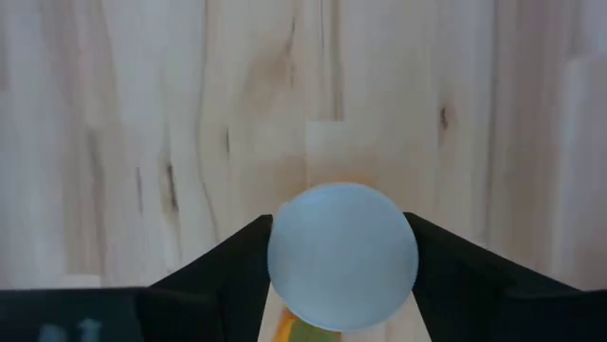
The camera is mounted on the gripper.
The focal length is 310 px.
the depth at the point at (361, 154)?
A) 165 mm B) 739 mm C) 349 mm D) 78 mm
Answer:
A
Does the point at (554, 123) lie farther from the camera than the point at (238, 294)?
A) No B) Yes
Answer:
B
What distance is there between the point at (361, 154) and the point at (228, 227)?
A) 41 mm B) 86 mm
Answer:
B
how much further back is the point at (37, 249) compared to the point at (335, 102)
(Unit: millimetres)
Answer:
28 mm
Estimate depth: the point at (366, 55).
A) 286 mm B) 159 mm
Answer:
B
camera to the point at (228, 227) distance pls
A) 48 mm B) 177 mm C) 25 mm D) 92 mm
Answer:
B
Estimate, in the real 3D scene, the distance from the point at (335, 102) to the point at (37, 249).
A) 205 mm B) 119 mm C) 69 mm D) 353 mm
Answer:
A
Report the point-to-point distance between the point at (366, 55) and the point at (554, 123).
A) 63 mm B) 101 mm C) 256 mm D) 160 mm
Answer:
B
